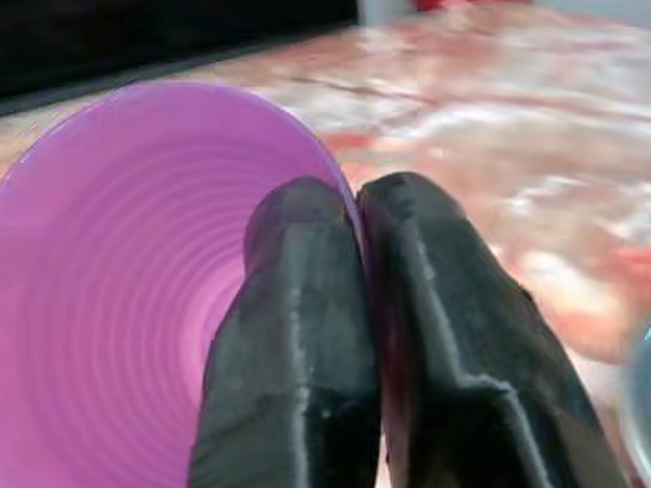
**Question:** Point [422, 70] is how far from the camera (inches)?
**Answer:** 27.6

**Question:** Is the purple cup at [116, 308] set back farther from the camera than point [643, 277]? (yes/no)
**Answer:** no

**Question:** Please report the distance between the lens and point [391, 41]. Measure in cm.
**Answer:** 84.2

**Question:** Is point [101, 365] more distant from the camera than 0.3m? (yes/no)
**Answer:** no

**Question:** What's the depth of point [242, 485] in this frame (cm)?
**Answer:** 6.4

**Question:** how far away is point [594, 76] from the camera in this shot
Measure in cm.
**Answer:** 61.7

